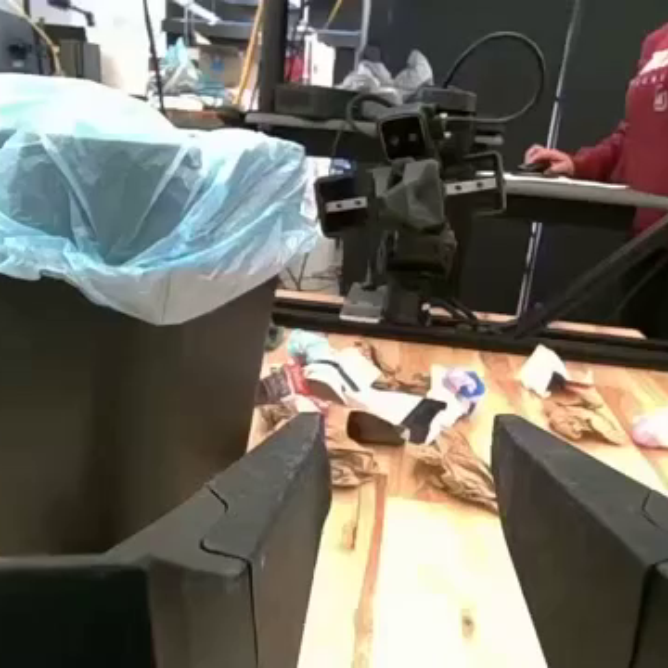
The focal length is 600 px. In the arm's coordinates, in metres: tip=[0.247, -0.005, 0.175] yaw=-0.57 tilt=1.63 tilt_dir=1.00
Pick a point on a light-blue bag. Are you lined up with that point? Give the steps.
Light-blue bag: at (60, 167)
Where the gripper would land, going straight down: below the picture
Error right in the picture ~ -0.129 m
Error up in the picture ~ 0.138 m
Picture right, in the arm's axes = (cos(yaw), sin(yaw)) = (cos(-0.57), sin(-0.57)) = (0.842, -0.540)
Picture up, in the arm's axes = (-sin(yaw), cos(yaw)) = (0.540, 0.842)
Move = error right * picture right + error up * picture up = -0.129 * (0.842, -0.540) + 0.138 * (0.540, 0.842) = (-0.034, 0.186) m
New position = tip + move = (0.247, -0.005) + (-0.034, 0.186) = (0.213, 0.181) m
Length of the move = sqrt((-0.034)**2 + 0.186**2) = 0.189 m
Lined up (within 0.02 m)? 0.189 >= 0.02, so no
